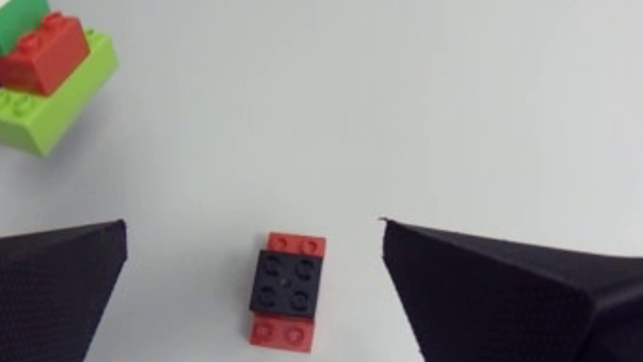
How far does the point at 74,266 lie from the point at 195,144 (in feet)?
0.685

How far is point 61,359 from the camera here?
0.071 metres

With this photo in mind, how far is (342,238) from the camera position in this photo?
0.824 ft

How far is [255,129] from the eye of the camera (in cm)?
28.5

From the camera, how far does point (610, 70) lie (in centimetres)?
30.1

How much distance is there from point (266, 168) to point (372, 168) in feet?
0.219

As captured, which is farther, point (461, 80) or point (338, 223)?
point (461, 80)

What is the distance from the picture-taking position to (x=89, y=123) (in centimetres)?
29.0

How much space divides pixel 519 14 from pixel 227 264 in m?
0.311

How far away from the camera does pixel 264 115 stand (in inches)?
11.38

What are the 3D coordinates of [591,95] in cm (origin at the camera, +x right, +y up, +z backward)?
(21.9, 5.9, -29.0)

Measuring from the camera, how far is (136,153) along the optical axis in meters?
0.278

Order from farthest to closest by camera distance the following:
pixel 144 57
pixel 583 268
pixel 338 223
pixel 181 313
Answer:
1. pixel 144 57
2. pixel 338 223
3. pixel 181 313
4. pixel 583 268

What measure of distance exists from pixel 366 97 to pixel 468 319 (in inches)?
9.21

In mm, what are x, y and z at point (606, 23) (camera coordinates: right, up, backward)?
(280, 135, -325)

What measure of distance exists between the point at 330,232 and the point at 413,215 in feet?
0.167

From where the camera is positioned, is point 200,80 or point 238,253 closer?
point 238,253

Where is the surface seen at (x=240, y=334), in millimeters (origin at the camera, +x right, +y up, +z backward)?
(-43, -87, -227)

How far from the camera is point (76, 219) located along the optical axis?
256 millimetres

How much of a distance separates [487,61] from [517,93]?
0.035 meters

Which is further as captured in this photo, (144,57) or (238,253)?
(144,57)

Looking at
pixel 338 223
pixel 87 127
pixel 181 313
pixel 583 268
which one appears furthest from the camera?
pixel 87 127

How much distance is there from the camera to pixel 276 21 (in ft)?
1.080
